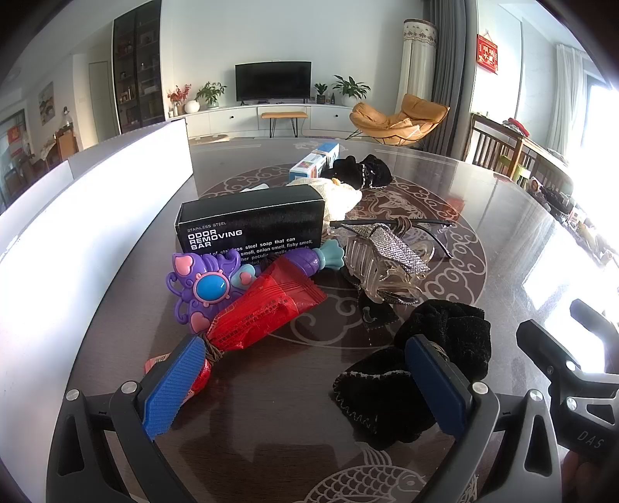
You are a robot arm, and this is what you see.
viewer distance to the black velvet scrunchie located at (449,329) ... 13 cm
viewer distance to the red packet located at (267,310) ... 15 cm
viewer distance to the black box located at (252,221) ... 18 cm
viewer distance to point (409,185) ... 39 cm
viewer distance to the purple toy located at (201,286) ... 16 cm
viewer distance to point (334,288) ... 21 cm
